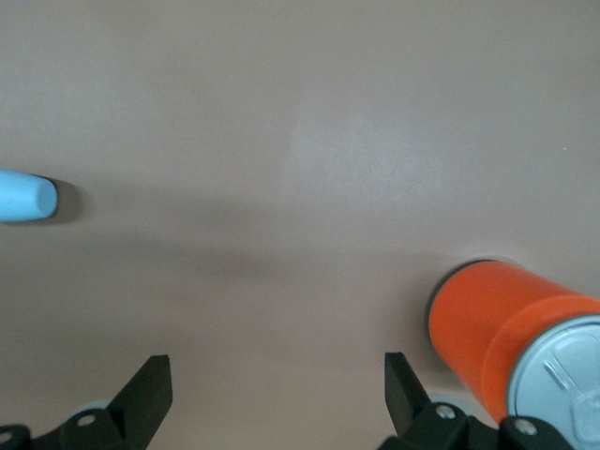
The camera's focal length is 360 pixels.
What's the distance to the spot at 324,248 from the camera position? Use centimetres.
53.9 cm
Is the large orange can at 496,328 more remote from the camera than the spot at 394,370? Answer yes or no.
yes
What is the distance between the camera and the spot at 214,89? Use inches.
20.0 in
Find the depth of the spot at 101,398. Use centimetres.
56.2 cm
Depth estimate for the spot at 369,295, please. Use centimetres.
55.0 cm
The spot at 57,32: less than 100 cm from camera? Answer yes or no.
yes
